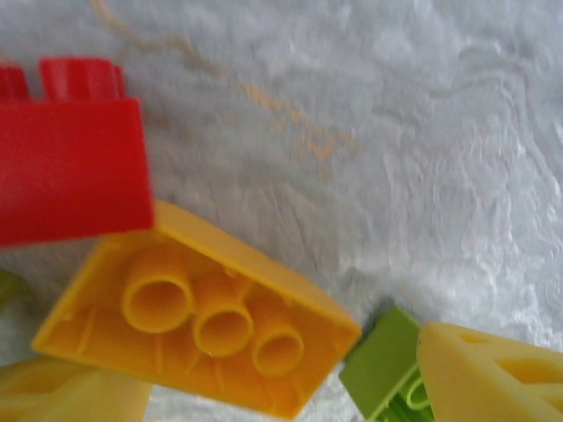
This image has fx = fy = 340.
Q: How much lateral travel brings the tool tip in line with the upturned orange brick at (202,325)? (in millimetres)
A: left by 18
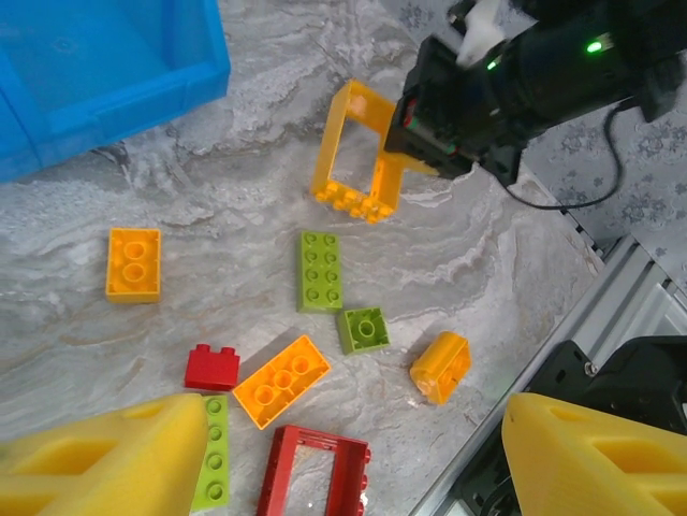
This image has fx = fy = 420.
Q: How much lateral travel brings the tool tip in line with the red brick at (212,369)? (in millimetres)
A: left by 89
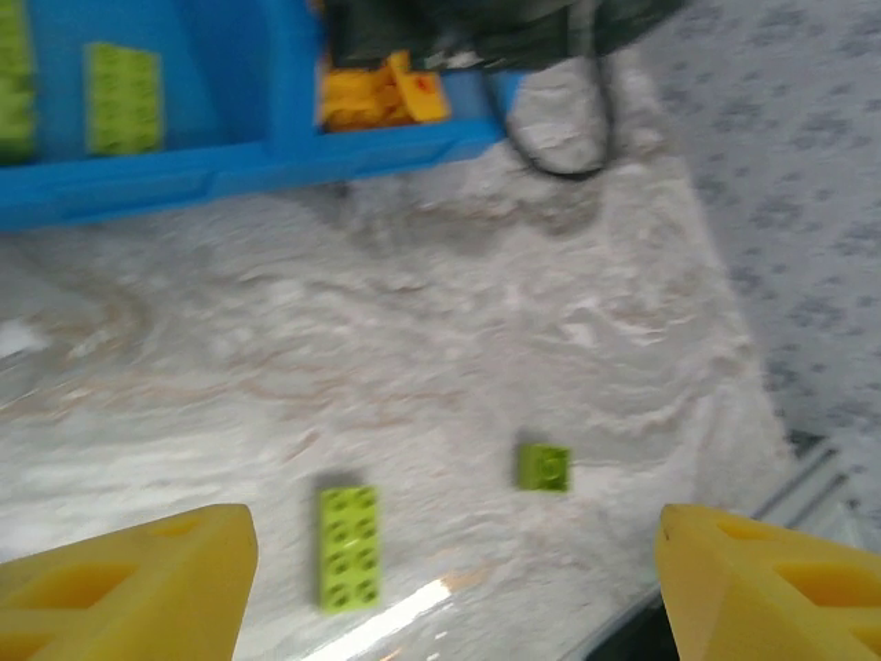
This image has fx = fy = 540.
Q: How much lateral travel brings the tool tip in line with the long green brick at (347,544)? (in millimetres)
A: left by 57
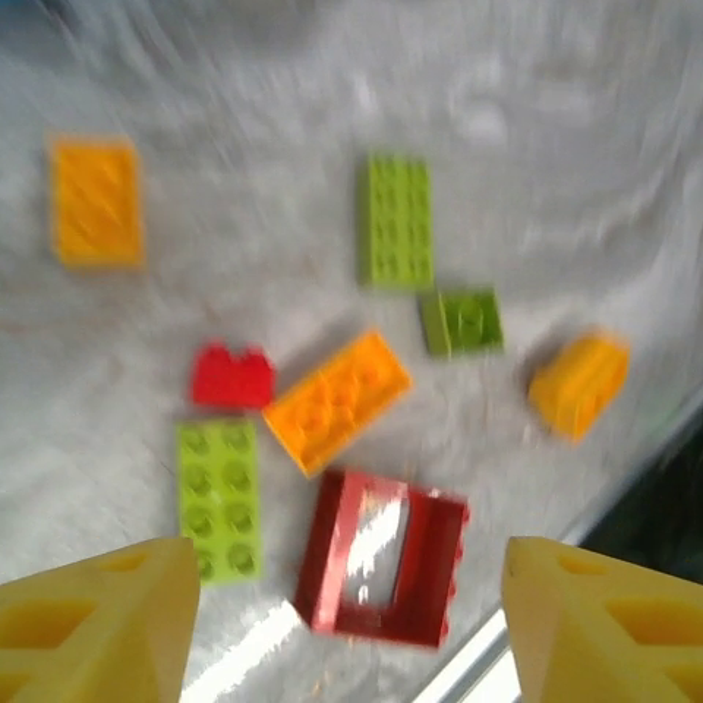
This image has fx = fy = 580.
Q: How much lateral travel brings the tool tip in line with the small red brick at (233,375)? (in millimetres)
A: left by 45
